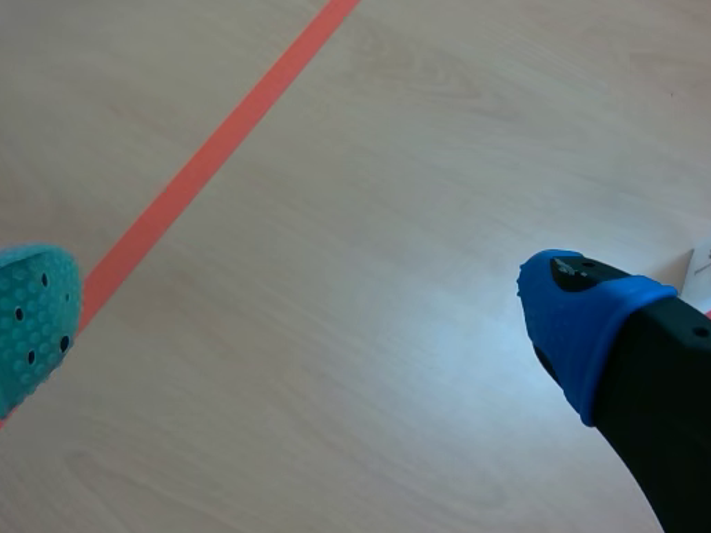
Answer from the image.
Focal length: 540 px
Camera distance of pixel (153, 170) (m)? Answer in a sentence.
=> Pixel (153, 170) sits 0.353 m from the camera.
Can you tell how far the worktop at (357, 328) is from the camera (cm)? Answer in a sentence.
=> The worktop at (357, 328) sits 31.5 cm from the camera.
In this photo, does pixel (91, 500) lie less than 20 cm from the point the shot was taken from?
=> No.
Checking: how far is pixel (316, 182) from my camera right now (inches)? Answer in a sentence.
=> The range from the camera to pixel (316, 182) is 14.0 in.
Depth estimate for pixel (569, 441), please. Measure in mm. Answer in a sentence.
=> Measured from the camera, pixel (569, 441) is 293 mm away.
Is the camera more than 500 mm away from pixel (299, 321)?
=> No.
